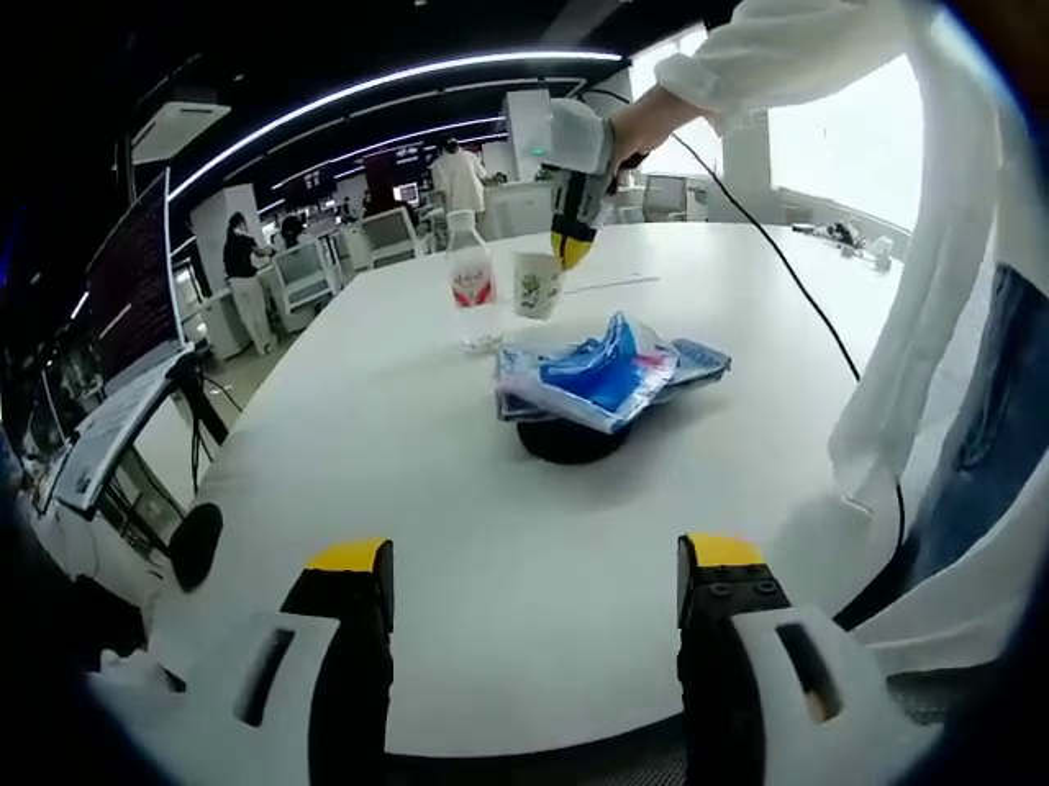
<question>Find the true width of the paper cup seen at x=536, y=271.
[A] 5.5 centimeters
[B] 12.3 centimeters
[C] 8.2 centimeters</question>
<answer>A</answer>
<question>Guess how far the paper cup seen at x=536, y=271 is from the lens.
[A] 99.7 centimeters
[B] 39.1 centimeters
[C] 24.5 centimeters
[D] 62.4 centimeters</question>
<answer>B</answer>
